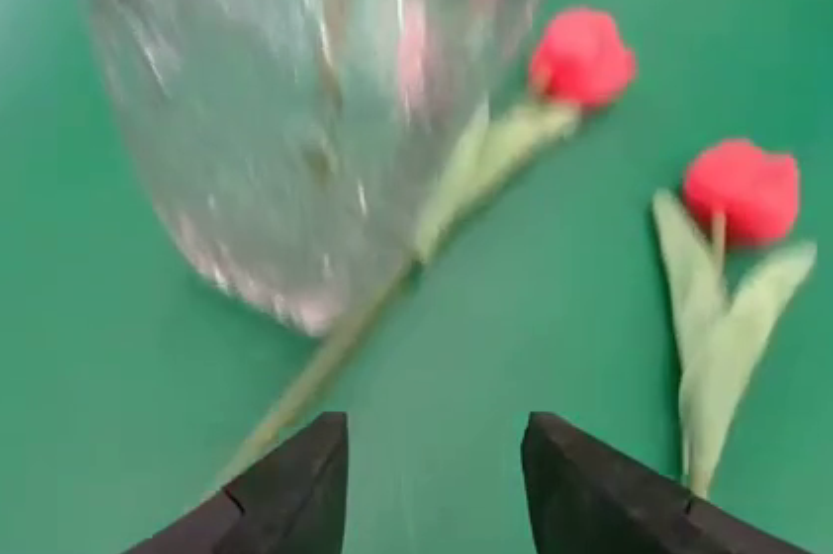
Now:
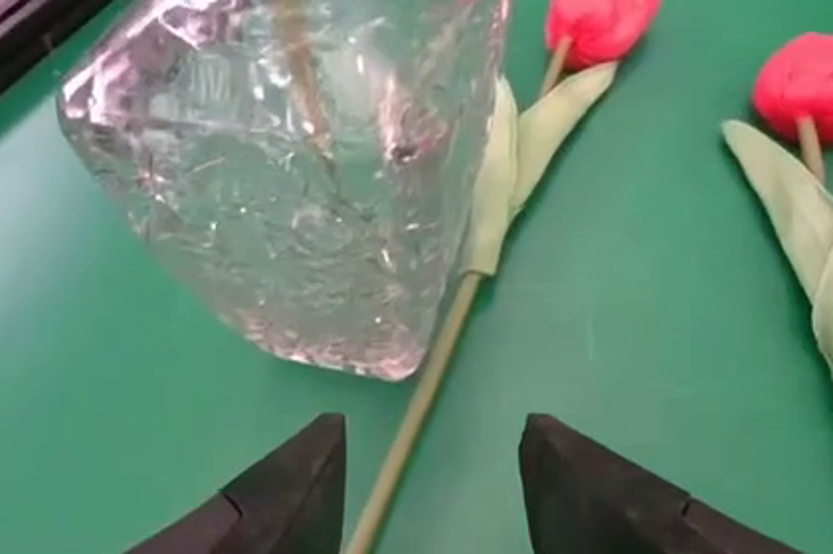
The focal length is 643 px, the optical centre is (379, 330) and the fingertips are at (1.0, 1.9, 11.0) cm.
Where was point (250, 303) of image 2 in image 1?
[196, 202]
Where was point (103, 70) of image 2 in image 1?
out of view
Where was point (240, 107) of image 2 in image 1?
[265, 8]
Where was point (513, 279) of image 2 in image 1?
[440, 274]
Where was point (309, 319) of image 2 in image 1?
[252, 239]
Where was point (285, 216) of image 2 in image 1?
[277, 128]
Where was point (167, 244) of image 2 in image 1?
[141, 115]
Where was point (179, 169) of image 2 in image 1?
[182, 43]
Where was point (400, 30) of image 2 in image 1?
out of view
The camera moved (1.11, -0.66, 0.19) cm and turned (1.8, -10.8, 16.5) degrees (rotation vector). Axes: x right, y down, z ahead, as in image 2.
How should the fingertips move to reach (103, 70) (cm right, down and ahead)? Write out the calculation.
Match in image 1: out of view, so can't triangulate
Depth ≈ 9.6 cm
Right of the camera = (x - centre x) · depth / focal length = (103 - 379) · 9.6 / 643 = -4.1 cm
Down from the camera = (y - centre y) · depth / focal length = (70 - 330) · 9.6 / 643 = -3.9 cm
From the fingertips = (right, down, depth) - fingertips = (-4.1, -3.9, 9.6) - (1.0, 1.9, 11.0) = (-5.1, -5.8, -1.4) cm
Is that point where the fingertips would close? no
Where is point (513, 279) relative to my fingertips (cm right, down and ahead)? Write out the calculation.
Match in image 1: (440, 274)
Lens distortion: small
With the camera's turn undone = (440, 274) rotated by (-1.8, 10.8, -16.5) degrees = (548, 259)
Shift in x = 548 - 513 = 35 px
Pixels from centre = 548 - 379 = 169 px
Depth = (focal length · move right - pixels from centre · move ahead) / shift = (643 · 1.11 - 169 · 0.19) / 35 = (713.73 - 32.11) / 35 = 681.62 / 35 = 19.5 cm
Right of the camera = (x - centre x) · depth / focal length = (513 - 379) · 19.5 / 643 = 4.1 cm
Down from the camera = (y - centre y) · depth / focal length = (279 - 330) · 19.5 / 643 = -1.5 cm
From the fingertips = (right, down, depth) - fingertips = (4.1, -1.5, 19.5) - (1.0, 1.9, 11.0) = (3.1, -3.4, 8.5) cm
Is that point where the fingertips would close? no
